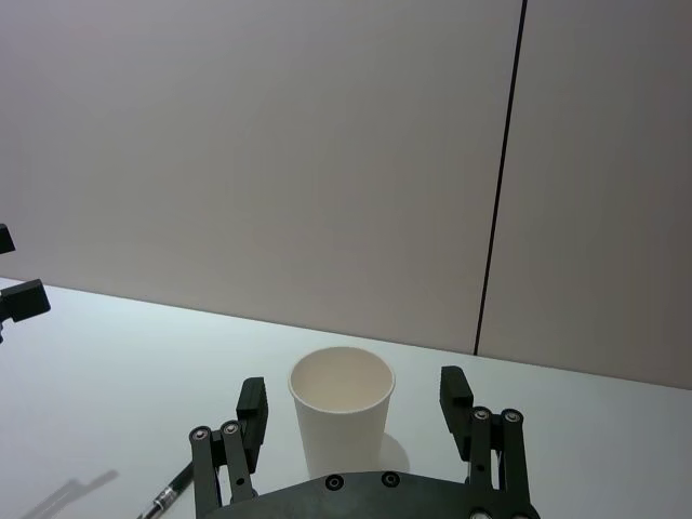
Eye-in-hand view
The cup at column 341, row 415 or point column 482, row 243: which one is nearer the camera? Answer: The cup at column 341, row 415.
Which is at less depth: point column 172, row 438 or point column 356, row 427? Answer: Point column 356, row 427.
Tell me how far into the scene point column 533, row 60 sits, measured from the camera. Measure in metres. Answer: Roughly 0.427 meters.
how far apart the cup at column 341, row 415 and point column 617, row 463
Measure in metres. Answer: Roughly 0.320 meters.
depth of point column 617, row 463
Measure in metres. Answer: Roughly 0.445 meters.
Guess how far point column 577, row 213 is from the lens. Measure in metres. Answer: Roughly 0.479 meters.
